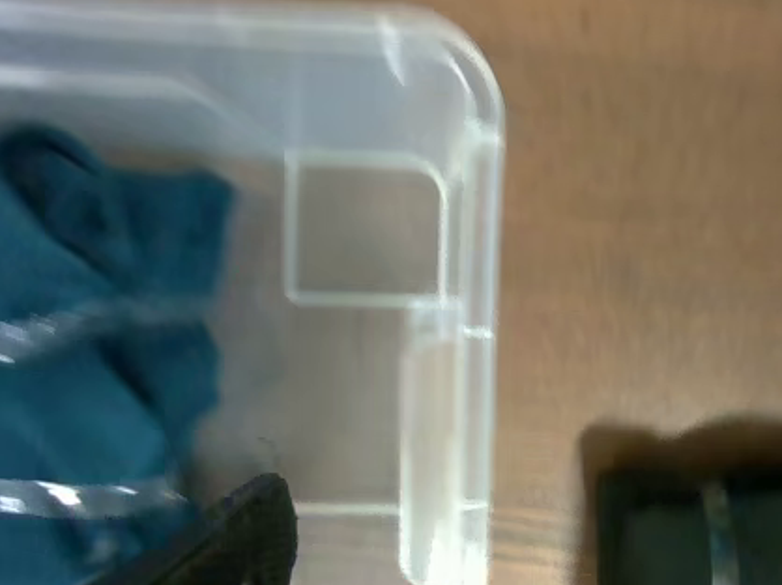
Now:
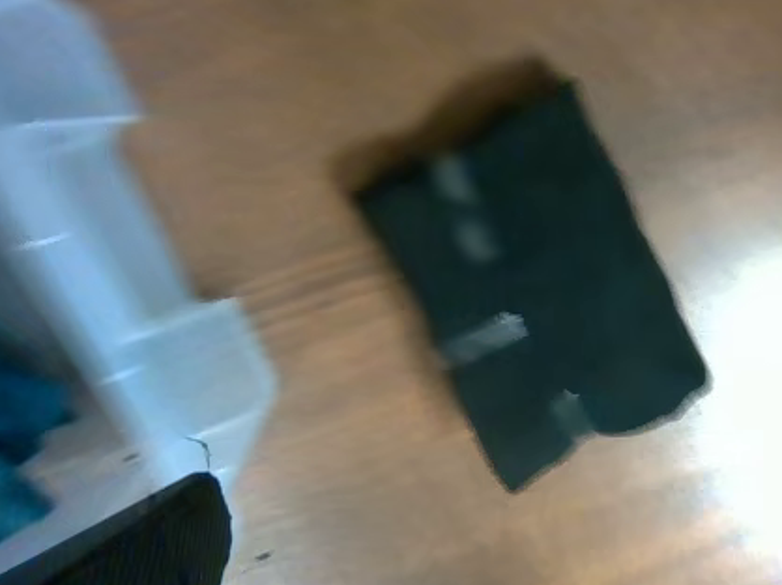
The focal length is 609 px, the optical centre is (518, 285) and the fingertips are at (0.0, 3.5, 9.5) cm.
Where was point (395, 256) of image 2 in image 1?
[607, 554]
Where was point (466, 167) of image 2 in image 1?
[731, 511]
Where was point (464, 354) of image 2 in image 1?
out of view
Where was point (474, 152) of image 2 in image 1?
[746, 502]
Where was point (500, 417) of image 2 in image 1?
out of view
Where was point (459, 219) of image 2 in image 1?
[714, 568]
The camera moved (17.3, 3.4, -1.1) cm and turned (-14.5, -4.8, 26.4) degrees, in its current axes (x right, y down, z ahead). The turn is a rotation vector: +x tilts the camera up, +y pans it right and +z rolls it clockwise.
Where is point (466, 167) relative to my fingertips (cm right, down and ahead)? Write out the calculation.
In image 1: (731, 511)
Lens distortion: small
Corrected for the turn = (731, 511) rotated by (14.5, 4.8, -26.4) degrees = (824, 231)
Shift in x = 824 - 466 = 358 px
Pixels from centre = 824 - 518 = 306 px
Depth = (focal length × move right - pixels from centre × move ahead) / shift = (609 × 17.3 - 306 × (-1.1)) / 358 = (10535.7 - (-336.6)) / 358 = 10872.3 / 358 = 30.4 cm
Right of the camera = (x - centre x) × depth / focal length = (466 - 518) × 30.4 / 609 = -2.6 cm
Down from the camera = (y - centre y) × depth / focal length = (167 - 285) × 30.4 / 609 = -5.9 cm
Offset = (right, down, depth) - fingertips = (-2.6, -5.9, 30.4) - (0.0, 3.5, 9.5) = (-2.6, -9.4, 20.9) cm
Is that point where the fingertips would close? no
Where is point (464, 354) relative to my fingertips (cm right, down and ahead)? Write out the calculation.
In image 1: out of view, so can't triangulate
Estimated depth ≈ 32.5 cm
Right of the camera = (x - centre x) × depth / focal length = (464 - 518) × 32.5 / 609 = -2.9 cm
Down from the camera = (y - centre y) × depth / focal length = (354 - 285) × 32.5 / 609 = 3.7 cm
Offset = (right, down, depth) - fingertips = (-2.9, 3.7, 32.5) - (0.0, 3.5, 9.5) = (-2.9, 0.2, 23.0) cm
Is that point where the fingertips would close? no
